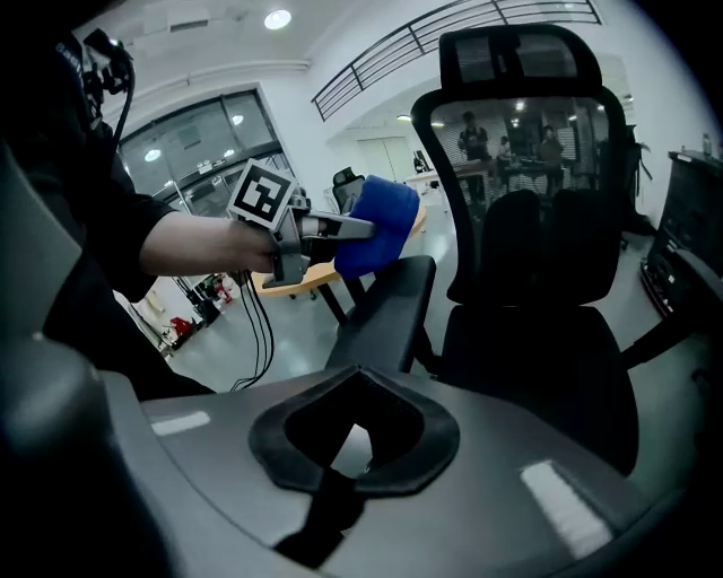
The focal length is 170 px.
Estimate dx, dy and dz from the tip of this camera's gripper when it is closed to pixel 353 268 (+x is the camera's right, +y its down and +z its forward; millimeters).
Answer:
(-7, -77, 157)

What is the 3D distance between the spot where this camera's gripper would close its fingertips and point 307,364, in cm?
135.0

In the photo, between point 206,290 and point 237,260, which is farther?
point 206,290

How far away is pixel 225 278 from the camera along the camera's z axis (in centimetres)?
283.2

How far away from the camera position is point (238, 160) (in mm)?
2789

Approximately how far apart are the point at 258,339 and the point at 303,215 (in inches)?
77.48

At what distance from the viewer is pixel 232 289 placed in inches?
111.65

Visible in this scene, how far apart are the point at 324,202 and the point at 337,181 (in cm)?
238.3

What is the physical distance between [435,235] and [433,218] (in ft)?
2.44

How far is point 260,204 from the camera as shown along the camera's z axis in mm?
172

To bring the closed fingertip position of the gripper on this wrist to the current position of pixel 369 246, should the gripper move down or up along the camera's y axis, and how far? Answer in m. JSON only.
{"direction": "up", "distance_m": 0.108}

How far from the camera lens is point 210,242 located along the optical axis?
0.18m

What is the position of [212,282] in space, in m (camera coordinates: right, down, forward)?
(-3.356, -0.010, 3.124)

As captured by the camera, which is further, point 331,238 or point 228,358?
point 228,358

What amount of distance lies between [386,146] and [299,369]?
22.628ft

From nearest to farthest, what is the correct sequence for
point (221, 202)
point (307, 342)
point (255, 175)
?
point (255, 175) → point (307, 342) → point (221, 202)

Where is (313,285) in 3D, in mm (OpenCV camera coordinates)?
(-149, 5, 510)

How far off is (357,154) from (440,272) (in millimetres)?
4903

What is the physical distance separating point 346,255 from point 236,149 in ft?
15.44

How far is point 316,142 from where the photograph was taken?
3611 mm

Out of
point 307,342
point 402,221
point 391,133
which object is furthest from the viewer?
point 391,133

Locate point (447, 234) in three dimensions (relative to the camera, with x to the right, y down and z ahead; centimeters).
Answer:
(116.8, -66.8, 213.1)

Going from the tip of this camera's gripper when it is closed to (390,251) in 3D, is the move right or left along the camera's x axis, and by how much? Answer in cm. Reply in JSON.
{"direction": "right", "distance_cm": 5.2}

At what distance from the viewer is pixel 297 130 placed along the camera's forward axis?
321.2cm

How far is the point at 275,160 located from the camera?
10.942ft

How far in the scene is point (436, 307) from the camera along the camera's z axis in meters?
1.26
